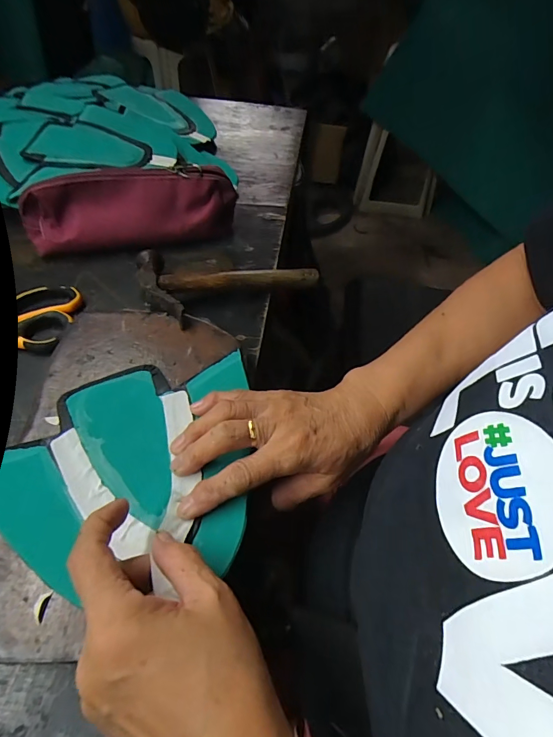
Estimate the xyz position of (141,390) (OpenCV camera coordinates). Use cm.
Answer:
(-11.0, 1.8, 32.5)

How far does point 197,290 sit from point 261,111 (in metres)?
0.478

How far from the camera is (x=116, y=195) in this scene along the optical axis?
0.439 m

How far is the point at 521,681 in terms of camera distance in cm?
13.1

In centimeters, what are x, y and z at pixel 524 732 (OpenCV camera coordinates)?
(7.7, 11.3, 12.4)

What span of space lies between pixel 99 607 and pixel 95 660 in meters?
0.019

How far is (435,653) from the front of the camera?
0.167 metres

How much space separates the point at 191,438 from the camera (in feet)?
0.931

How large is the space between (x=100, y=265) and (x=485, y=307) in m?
0.393

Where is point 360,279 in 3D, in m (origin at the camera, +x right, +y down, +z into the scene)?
(0.325, -0.345, 1.544)

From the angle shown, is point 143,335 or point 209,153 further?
point 209,153

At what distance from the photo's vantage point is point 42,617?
0.232m

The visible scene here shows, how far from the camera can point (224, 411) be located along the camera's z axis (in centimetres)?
28.1

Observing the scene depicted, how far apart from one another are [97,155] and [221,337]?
343 mm

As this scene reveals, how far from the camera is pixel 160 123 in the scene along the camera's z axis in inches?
23.43

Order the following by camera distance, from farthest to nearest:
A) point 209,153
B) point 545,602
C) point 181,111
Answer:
point 181,111
point 209,153
point 545,602

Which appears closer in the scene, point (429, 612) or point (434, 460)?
point (429, 612)

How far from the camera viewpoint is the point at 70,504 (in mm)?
267

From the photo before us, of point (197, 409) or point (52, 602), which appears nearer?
point (52, 602)

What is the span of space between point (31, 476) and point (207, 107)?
0.672 metres

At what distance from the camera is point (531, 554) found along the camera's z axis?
0.155 m

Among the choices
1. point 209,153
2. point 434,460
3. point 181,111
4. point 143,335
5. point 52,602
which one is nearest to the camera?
point 434,460

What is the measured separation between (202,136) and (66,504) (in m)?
0.561
